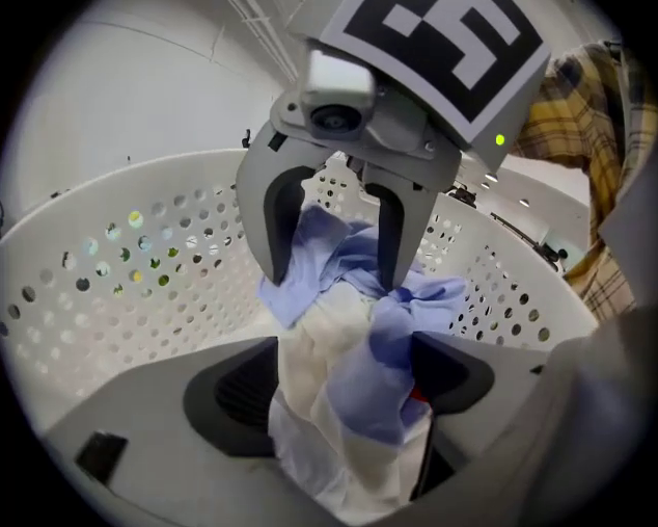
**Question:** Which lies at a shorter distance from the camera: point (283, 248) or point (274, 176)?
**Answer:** Point (274, 176), I think.

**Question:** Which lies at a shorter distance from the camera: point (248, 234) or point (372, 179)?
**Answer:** Point (372, 179), I think.

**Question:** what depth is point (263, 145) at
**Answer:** 0.097 meters, roughly.

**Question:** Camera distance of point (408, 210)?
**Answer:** Approximately 0.105 meters.

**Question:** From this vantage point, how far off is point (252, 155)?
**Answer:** Maybe 0.099 meters.

